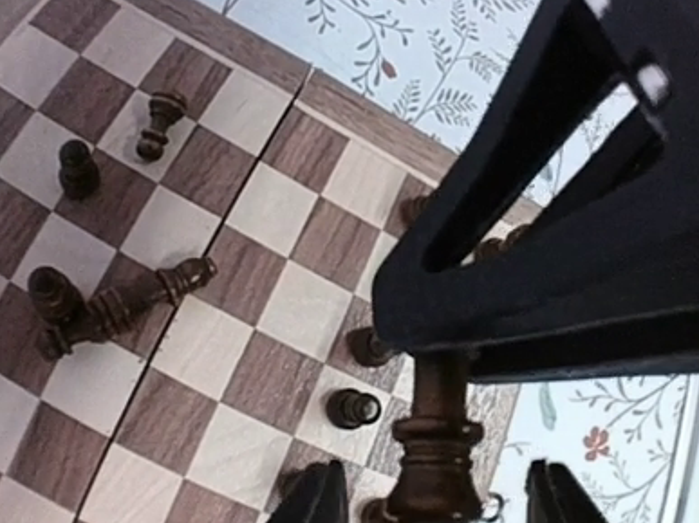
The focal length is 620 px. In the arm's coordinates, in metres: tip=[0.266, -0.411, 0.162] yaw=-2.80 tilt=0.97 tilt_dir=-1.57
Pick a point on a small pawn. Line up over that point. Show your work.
Small pawn: pixel (76, 166)
Going straight down, the gripper lands at: (438, 488)
Offset right in the picture ≈ -0.085 m
Offset up in the picture ≈ 0.091 m
Picture right, in the arm's axes = (cos(yaw), sin(yaw)) = (cos(-2.80), sin(-2.80)) = (-0.942, -0.335)
Picture up, in the arm's axes = (-sin(yaw), cos(yaw)) = (0.335, -0.942)
Move = offset right * picture right + offset up * picture up = -0.085 * (-0.942, -0.335) + 0.091 * (0.335, -0.942) = (0.111, -0.057) m
New position = tip + move = (0.266, -0.411) + (0.111, -0.057) = (0.377, -0.468) m
Distance to move = sqrt(0.111^2 + (-0.057)^2) = 0.125 m
Lined up before moving (within 0.02 m)? 0.125 >= 0.02, so no
